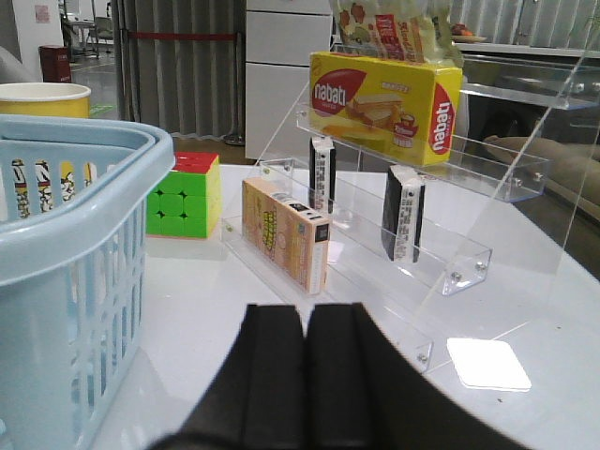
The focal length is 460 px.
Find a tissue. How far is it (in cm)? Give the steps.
Location: (404, 216)
Edge pixels: (398, 260), (407, 167)
Span in pixels = sqrt((407 - 398)^2 + (260 - 167)^2) = 93 px
Actual span: about 8.3 cm
Depth = focal length * actual span / span in pixels = 460 * 8.3 / 93 = 41.1 cm
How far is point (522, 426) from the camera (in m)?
0.348
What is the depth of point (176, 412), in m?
0.344
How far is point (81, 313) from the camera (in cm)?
25.1
